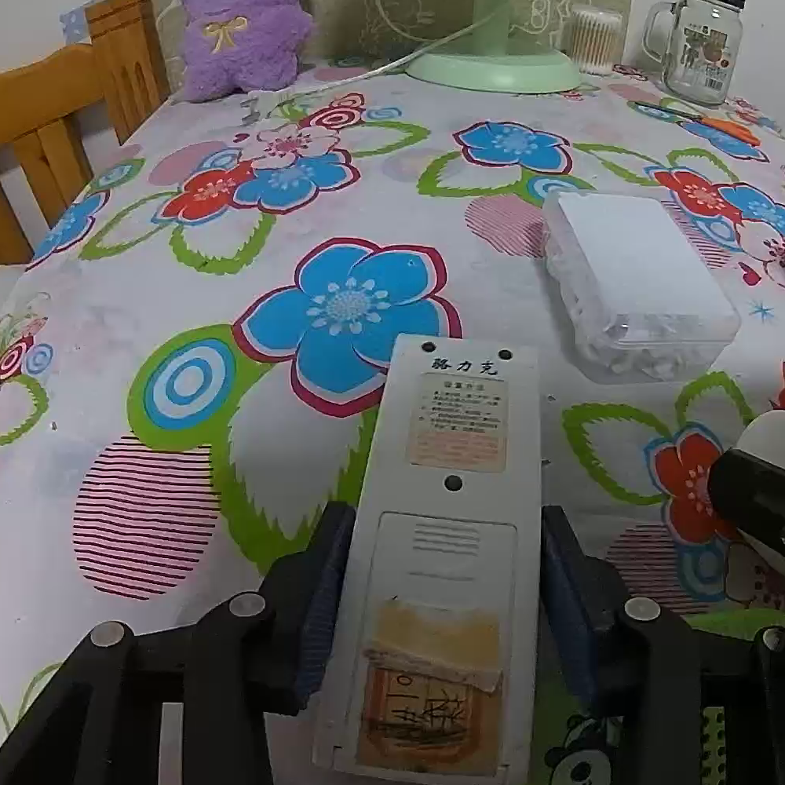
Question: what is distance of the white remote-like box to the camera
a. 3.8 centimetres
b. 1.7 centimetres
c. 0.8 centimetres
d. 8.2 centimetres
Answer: d

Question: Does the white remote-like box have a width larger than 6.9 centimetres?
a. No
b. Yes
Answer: a

